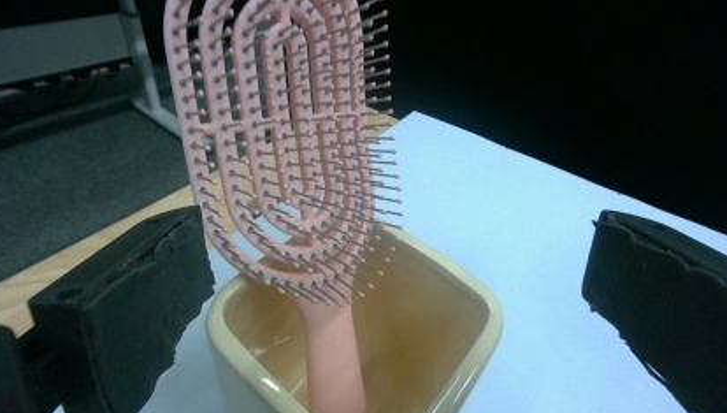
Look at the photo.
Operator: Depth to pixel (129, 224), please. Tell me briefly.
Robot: The distance from the camera to pixel (129, 224) is 0.323 m.
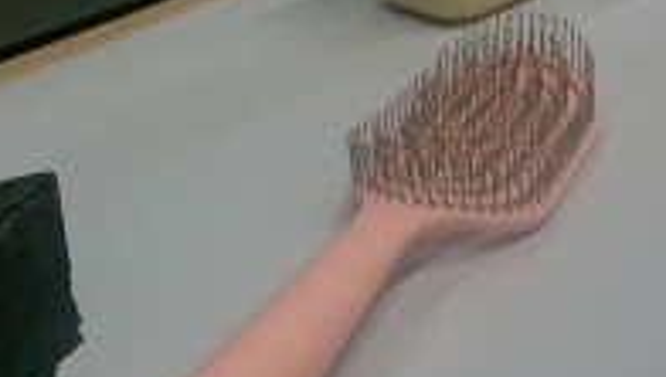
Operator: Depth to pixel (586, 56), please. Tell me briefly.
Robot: The distance from the camera to pixel (586, 56) is 0.335 m.
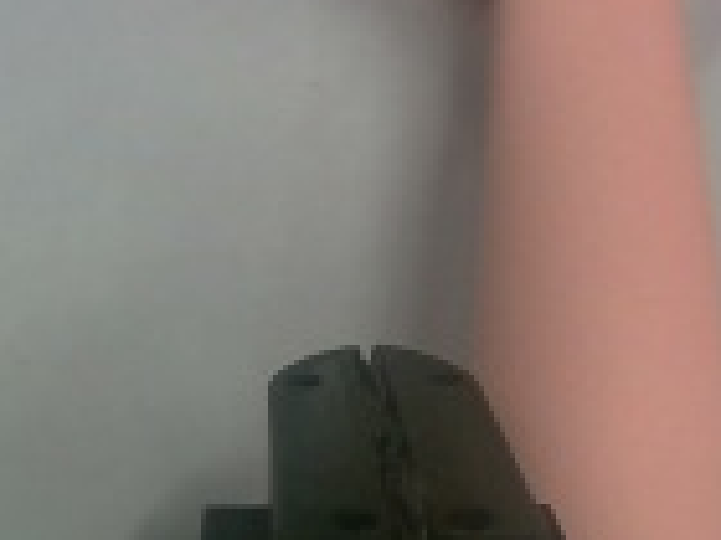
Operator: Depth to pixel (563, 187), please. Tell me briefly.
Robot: The distance from the camera to pixel (563, 187) is 0.101 m.
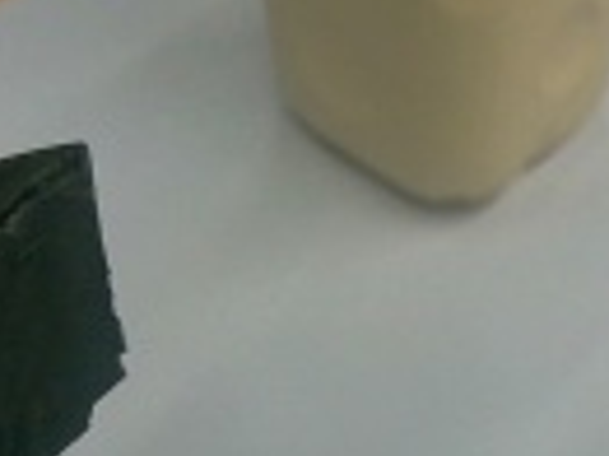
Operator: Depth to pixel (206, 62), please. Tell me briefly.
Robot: The distance from the camera to pixel (206, 62) is 0.336 m.
